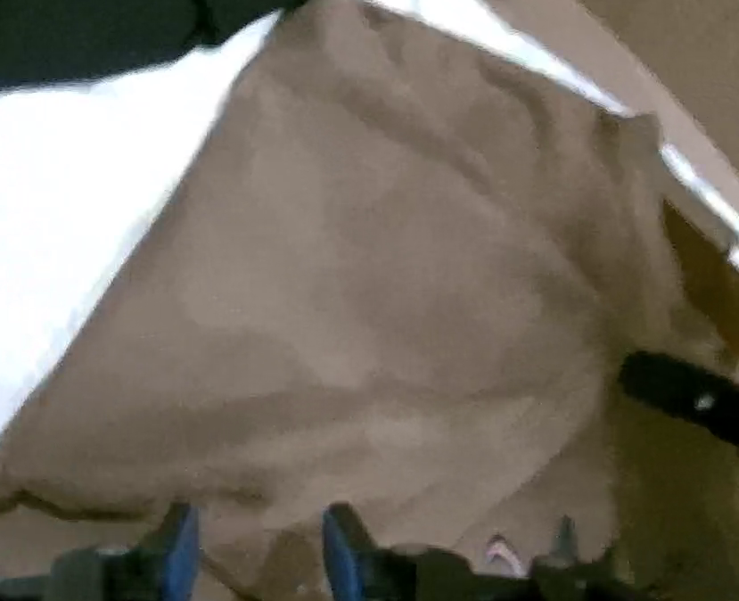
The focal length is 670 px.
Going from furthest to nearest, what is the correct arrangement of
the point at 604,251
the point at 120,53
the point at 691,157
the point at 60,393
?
the point at 691,157 → the point at 604,251 → the point at 120,53 → the point at 60,393

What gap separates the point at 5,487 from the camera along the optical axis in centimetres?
16.2

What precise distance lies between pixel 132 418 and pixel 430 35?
0.199 meters

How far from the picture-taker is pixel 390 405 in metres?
0.227

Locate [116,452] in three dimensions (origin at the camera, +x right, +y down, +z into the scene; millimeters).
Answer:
(-76, 46, 181)

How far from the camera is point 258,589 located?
0.181 meters

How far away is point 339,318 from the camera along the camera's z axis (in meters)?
0.229

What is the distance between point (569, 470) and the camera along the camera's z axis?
0.253 metres

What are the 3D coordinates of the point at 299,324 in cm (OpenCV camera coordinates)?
(-2.4, 0.8, 22.1)

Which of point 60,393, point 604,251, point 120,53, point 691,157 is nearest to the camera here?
point 60,393

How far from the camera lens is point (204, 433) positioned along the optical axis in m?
0.196

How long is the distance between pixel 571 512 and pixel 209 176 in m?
0.191

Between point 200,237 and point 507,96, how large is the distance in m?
0.151

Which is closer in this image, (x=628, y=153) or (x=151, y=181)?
(x=151, y=181)

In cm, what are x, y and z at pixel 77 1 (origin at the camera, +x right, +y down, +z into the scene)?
(-10.4, -11.4, 20.6)

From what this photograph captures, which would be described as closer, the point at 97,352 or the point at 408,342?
the point at 97,352

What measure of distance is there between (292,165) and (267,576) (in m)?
0.144

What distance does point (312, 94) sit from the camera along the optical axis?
0.245 m

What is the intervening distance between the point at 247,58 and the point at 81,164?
0.081m

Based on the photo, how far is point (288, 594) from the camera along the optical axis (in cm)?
18.4

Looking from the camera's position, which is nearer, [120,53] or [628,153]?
[120,53]

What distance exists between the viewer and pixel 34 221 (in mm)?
203

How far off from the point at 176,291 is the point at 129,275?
16 millimetres
